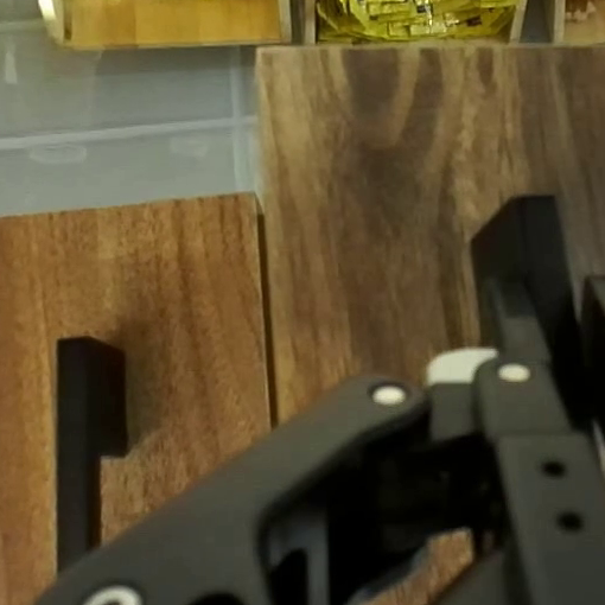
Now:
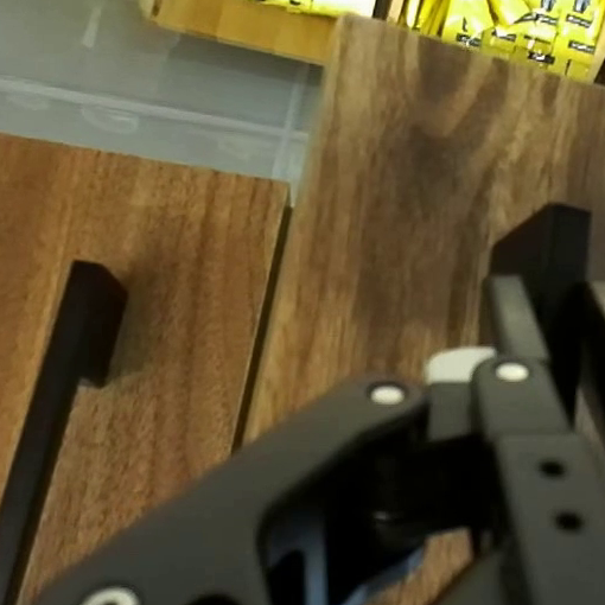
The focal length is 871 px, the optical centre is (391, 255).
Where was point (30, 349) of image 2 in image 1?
[41, 438]
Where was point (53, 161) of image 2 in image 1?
[6, 237]
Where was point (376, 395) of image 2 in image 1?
on the gripper
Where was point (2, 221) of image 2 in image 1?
out of view
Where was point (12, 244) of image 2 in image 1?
out of view
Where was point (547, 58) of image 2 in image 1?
out of view
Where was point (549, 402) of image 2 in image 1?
on the gripper
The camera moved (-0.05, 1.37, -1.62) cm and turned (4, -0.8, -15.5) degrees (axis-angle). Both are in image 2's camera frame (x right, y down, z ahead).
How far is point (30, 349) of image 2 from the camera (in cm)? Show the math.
In image 1: (41, 438)
Lens distortion: small
Corrected for the turn = (41, 438) rotated by (-4, 0.8, 15.5) degrees = (6, 400)
Disparity in y = 400 - 349 = 51 px
Pixels from centre = 400 - 255 = 145 px
Depth = (focal length * move down - pixels from centre * move ahead) / disparity = (871 * 1.37 - 145 * (-1.62)) / 51 = (1193.27 - (-234.9)) / 51 = 1428.17 / 51 = 28.0 cm
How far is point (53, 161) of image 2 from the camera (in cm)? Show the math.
In image 1: (6, 237)
Lens distortion: small
Corrected for the turn = (6, 237) rotated by (-4, 0.8, 15.5) degrees = (32, 197)
Disparity in y = 197 - 161 = 36 px
Pixels from centre = 197 - 255 = -58 px
Depth = (focal length * move down - pixels from centre * move ahead) / disparity = (871 * 1.37 - (-58) * (-1.62)) / 36 = (1193.27 - 93.96) / 36 = 1099.31 / 36 = 30.5 cm
